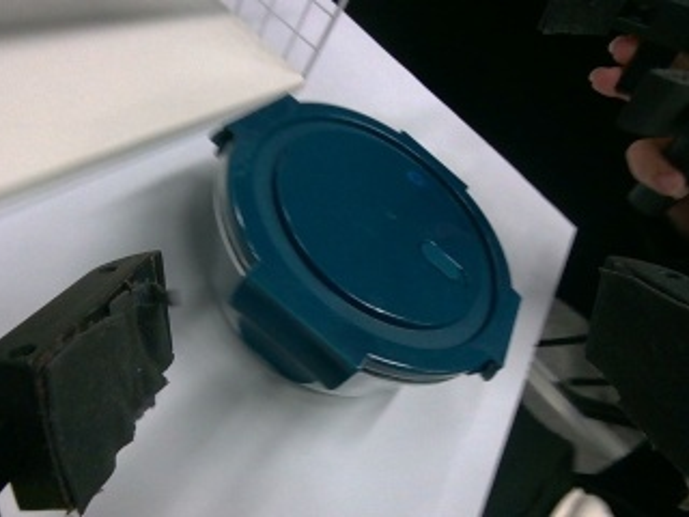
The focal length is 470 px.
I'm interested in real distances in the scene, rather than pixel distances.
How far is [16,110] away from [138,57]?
0.085 metres

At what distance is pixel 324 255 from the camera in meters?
0.175

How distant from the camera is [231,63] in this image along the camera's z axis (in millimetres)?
313

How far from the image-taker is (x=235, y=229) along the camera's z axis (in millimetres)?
166

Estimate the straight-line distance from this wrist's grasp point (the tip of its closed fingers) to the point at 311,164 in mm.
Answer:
103

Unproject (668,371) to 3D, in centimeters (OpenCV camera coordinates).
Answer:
(5.3, 1.9, 7.7)

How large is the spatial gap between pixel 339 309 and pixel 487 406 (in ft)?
0.489

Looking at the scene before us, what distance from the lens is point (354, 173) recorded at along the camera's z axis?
216 millimetres

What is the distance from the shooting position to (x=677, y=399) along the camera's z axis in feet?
0.247

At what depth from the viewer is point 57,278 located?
0.188m

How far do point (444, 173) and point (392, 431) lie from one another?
0.453ft

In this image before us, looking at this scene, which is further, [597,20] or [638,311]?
[597,20]

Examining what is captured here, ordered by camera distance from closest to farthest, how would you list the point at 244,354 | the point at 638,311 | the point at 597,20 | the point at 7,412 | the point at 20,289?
the point at 7,412
the point at 638,311
the point at 20,289
the point at 244,354
the point at 597,20

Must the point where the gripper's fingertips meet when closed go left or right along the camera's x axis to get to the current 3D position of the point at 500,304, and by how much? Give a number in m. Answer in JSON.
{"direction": "right", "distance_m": 0.064}

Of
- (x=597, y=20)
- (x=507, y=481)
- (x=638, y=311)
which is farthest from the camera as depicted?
(x=507, y=481)

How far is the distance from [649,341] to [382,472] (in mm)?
161

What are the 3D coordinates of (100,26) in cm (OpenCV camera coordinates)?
(-14.2, -13.5, 26.7)

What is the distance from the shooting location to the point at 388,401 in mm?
237

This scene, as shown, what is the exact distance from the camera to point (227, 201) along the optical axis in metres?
0.170

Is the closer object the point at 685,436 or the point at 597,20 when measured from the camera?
the point at 685,436

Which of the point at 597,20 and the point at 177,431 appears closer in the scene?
the point at 177,431

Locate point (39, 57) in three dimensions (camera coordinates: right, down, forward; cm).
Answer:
(-15.4, -10.2, 23.2)

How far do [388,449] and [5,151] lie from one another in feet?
0.706

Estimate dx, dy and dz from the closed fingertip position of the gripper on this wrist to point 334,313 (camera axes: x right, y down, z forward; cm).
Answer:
(-1.1, 1.2, 5.0)

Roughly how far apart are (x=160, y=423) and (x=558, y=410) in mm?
1331

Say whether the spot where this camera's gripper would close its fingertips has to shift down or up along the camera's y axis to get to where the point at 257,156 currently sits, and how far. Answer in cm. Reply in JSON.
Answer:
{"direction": "up", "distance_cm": 4.9}

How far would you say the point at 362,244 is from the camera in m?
0.190
